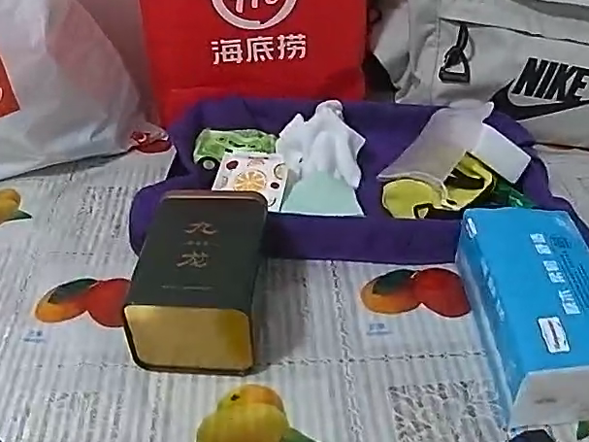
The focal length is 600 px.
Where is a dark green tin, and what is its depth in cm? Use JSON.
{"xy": [202, 275], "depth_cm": 36.5}
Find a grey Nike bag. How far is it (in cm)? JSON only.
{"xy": [532, 66], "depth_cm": 54.6}
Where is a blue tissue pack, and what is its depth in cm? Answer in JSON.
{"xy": [551, 314], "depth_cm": 32.9}
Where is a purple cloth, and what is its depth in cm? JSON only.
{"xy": [352, 238], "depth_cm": 45.1}
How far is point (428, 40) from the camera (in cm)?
58.0
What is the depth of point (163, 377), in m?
0.386
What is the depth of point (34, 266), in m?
0.478
